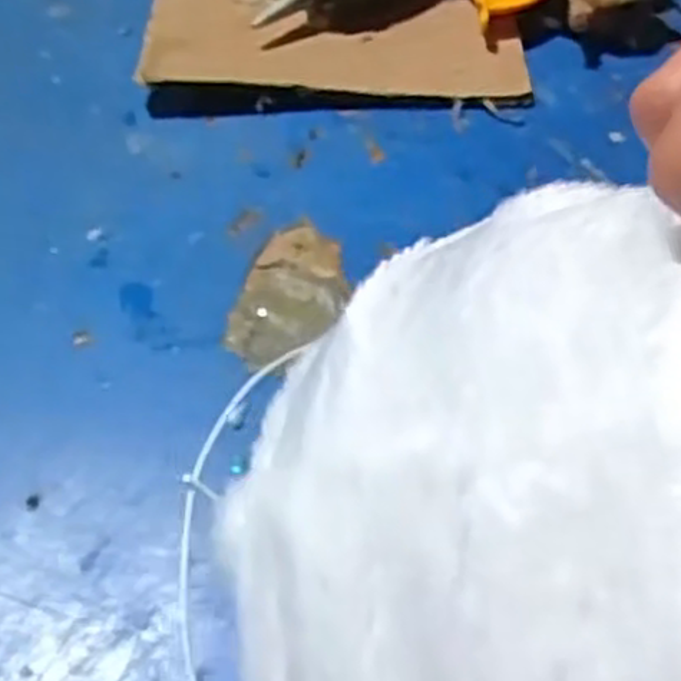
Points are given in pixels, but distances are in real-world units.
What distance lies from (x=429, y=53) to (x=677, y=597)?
304 millimetres

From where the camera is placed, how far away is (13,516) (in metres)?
0.28

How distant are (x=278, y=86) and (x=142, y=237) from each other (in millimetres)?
81

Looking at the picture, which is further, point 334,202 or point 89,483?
point 334,202

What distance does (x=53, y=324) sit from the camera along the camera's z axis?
0.32 metres

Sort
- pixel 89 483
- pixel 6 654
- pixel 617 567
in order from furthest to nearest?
pixel 89 483, pixel 6 654, pixel 617 567

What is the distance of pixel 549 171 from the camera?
36.0 centimetres

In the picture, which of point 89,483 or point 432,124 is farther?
point 432,124

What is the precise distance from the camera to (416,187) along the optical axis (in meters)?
0.35

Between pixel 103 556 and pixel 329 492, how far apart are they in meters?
0.14

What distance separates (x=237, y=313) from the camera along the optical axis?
316 millimetres

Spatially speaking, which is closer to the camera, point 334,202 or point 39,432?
point 39,432

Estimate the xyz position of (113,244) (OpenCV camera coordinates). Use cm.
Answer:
(-7.5, -3.2, 33.6)

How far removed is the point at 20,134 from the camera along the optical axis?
372mm

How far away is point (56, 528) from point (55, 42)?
21.5 cm

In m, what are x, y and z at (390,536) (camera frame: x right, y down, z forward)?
(0.007, 0.026, 0.139)

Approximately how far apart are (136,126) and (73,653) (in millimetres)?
195

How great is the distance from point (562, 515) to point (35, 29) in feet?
1.16

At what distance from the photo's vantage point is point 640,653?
0.12 metres

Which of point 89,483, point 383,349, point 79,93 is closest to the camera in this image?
point 383,349

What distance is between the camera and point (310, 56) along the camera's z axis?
0.38 m

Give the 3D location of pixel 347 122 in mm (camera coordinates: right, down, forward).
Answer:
(3, -81, 370)

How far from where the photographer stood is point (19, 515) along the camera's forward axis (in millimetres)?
277
